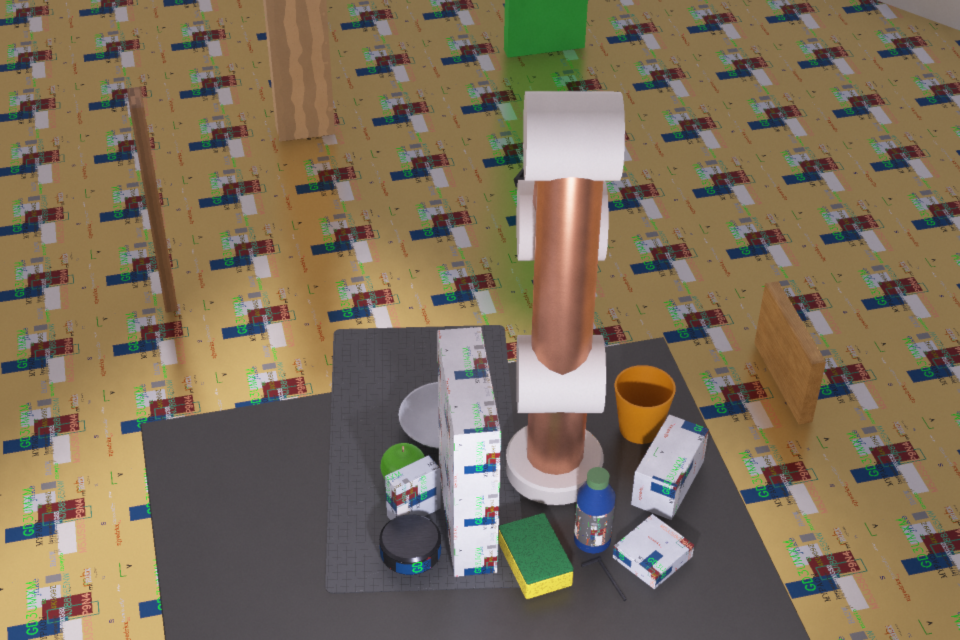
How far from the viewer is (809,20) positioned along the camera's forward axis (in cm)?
494.5

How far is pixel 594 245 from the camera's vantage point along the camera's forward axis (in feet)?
6.38

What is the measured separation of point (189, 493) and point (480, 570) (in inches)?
17.46

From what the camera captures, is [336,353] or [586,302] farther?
[336,353]

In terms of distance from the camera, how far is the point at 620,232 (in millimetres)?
4142

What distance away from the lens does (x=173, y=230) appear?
4.13m

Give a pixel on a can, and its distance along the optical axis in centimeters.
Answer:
[410, 544], 209.2 centimeters

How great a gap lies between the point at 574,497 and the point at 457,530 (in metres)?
0.23

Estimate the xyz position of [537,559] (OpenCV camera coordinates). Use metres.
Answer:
(0.078, 0.325, 2.072)

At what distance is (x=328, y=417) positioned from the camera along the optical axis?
231.7 cm

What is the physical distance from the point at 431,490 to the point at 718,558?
411 millimetres

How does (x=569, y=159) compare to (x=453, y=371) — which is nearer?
(x=569, y=159)

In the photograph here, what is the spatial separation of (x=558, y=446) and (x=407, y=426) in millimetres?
256

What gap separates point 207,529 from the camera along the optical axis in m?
2.15

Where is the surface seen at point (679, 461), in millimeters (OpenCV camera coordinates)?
(282, 200, 2162)

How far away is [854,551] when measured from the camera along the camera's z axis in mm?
3341

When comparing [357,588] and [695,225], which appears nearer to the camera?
[357,588]

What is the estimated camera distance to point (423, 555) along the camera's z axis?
2078 mm
